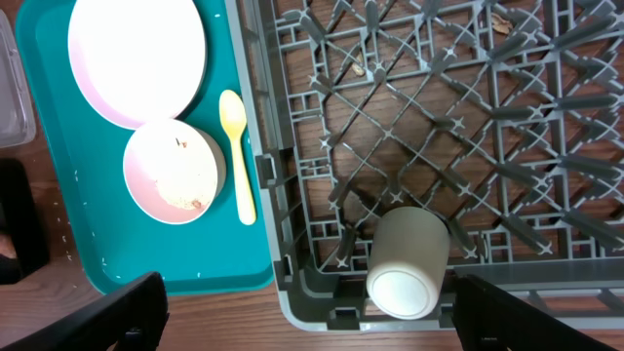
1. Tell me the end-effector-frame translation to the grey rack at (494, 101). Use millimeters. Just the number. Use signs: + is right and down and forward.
(175, -10, 229)
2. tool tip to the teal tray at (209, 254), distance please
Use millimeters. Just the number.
353
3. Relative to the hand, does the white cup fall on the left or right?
right
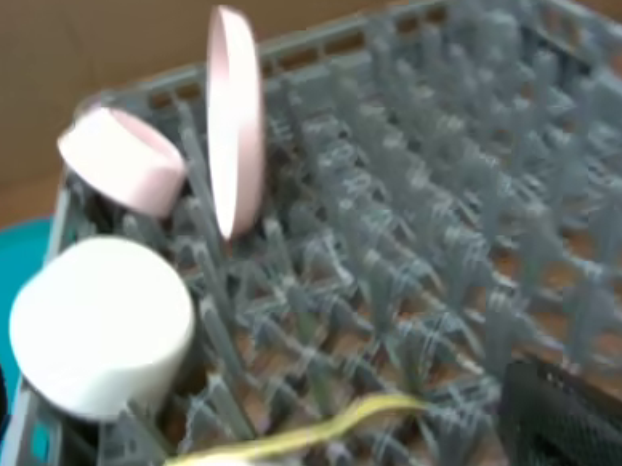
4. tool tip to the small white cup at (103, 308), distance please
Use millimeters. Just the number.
242
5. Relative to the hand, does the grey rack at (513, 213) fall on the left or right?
right
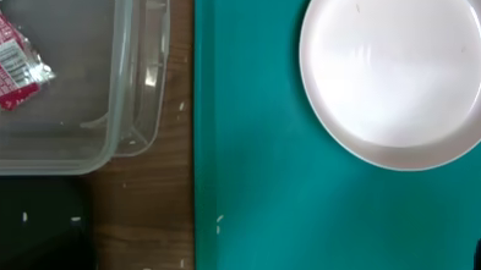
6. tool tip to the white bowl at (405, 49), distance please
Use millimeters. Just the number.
277
